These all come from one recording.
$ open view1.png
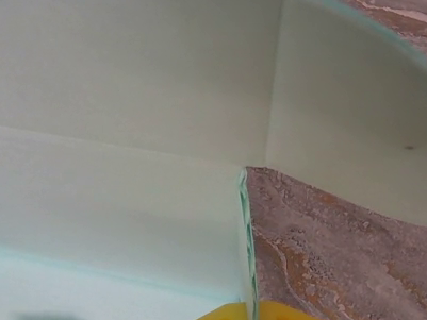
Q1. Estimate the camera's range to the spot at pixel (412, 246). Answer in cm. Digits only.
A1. 21.0

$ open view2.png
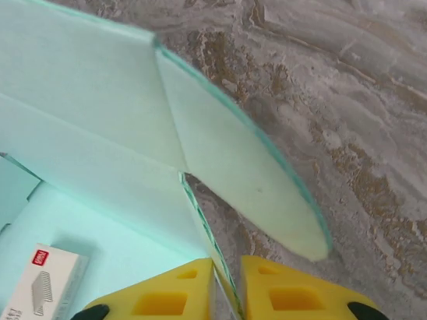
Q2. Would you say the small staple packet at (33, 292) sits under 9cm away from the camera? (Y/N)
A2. N

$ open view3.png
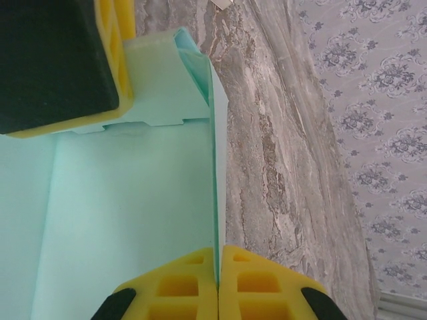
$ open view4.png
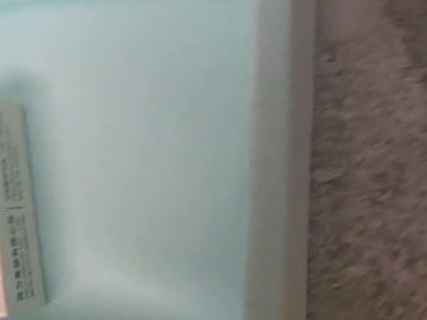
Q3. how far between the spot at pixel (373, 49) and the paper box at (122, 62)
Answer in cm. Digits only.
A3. 5.8

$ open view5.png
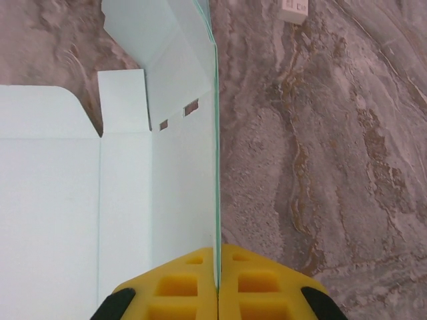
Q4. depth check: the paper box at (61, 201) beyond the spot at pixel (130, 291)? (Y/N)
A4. Y

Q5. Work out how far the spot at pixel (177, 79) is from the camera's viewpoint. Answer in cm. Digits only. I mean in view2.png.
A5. 5.2

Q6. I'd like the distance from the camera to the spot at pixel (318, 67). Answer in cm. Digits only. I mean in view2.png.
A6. 25.8

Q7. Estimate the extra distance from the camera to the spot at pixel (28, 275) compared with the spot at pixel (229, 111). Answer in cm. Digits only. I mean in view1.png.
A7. 14.4

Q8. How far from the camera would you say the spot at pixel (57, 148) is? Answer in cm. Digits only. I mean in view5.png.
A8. 18.7

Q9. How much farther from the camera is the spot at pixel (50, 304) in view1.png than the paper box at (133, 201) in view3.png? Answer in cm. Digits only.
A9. 7.0

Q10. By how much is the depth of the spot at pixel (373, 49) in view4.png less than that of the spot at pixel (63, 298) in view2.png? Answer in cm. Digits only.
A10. 6.4

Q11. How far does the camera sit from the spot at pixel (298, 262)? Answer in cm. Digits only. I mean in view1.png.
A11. 21.1

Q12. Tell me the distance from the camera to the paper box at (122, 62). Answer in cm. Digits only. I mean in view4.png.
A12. 13.6

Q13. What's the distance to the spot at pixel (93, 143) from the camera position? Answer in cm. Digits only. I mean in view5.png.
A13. 19.3

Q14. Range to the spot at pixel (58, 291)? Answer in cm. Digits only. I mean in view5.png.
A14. 17.8

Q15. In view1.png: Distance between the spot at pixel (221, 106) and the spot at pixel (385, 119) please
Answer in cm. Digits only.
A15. 2.5

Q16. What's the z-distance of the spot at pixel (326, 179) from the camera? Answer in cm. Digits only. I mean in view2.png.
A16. 21.7

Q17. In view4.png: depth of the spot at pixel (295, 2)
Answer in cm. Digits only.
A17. 8.5

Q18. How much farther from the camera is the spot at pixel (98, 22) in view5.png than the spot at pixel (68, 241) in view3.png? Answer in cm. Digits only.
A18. 10.7

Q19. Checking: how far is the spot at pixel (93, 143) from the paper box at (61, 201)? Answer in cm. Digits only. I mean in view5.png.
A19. 4.6

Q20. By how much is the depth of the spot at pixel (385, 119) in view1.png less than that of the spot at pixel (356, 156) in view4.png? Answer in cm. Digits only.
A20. 5.8

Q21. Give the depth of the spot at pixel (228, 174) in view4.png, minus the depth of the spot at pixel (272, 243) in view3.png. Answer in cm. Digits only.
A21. -16.0

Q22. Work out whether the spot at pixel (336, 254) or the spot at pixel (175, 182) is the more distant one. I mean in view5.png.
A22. spot at pixel (336, 254)

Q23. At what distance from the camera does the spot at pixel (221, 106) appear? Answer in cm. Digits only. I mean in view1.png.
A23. 6.4

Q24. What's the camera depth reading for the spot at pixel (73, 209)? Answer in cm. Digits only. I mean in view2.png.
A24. 21.1

